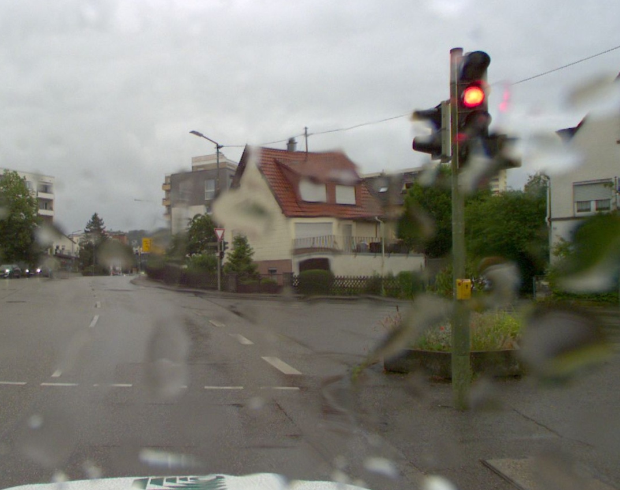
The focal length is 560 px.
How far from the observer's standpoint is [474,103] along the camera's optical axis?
5942 mm

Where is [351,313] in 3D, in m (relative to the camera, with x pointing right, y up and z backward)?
(1.04, -2.05, -17.60)

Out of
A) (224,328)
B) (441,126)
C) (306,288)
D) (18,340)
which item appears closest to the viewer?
(441,126)

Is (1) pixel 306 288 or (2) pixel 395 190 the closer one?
(1) pixel 306 288

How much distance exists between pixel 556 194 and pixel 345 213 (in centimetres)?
1224

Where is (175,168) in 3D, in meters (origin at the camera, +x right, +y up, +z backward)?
(-15.10, 8.36, -60.54)

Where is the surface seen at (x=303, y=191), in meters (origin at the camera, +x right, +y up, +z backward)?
(-0.72, 3.15, -34.79)

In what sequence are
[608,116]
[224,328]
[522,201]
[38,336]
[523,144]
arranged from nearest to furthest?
[523,144] < [38,336] < [224,328] < [608,116] < [522,201]

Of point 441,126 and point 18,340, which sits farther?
point 18,340

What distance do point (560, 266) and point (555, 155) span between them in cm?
539

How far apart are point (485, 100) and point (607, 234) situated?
68.1 feet

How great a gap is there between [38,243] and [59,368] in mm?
68378

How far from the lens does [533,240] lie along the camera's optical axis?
31.3 metres

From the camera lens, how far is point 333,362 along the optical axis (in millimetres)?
9096

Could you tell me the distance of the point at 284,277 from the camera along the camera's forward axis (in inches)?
1159

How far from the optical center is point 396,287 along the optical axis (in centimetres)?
2678

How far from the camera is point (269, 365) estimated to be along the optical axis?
865 centimetres

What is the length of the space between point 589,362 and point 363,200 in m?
30.3

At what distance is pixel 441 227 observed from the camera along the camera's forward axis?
1658 inches

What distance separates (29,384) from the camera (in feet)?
21.2

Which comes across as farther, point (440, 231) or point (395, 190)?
point (395, 190)

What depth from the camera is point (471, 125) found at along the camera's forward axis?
589cm

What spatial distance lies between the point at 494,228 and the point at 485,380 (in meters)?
25.4
